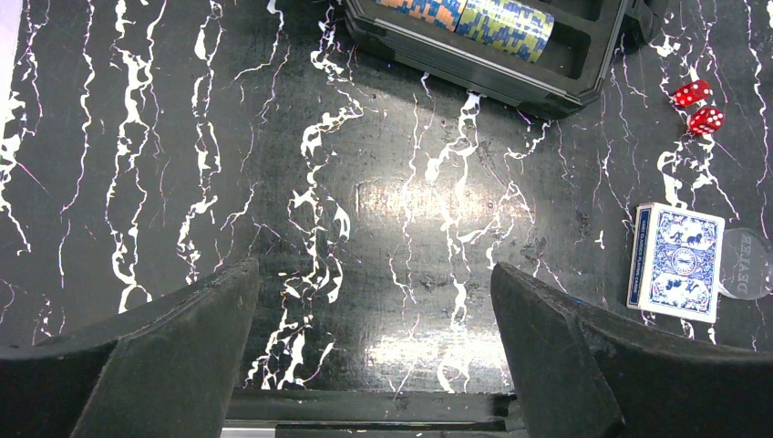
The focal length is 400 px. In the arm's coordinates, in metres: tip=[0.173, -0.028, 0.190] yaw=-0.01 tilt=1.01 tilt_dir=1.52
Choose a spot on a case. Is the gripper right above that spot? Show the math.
Case: at (474, 64)
Going straight down, the gripper lands at: (358, 271)
Gap right in the picture ≈ 0.084 m
Gap up in the picture ≈ 0.157 m
Picture right, in the arm's axes = (cos(yaw), sin(yaw)) = (cos(-0.01), sin(-0.01)) = (1.000, -0.010)
Picture up, in the arm's axes = (-sin(yaw), cos(yaw)) = (0.010, 1.000)
Move = gap right × picture right + gap up × picture up = 0.084 × (1.000, -0.010) + 0.157 × (0.010, 1.000) = (0.086, 0.156) m
Target = tip + move = (0.173, -0.028) + (0.086, 0.156) = (0.259, 0.128) m
Length of the move = √(0.086² + 0.156²) = 0.178 m
Lined up (within 0.02 m)? 0.178 ≥ 0.02, so no
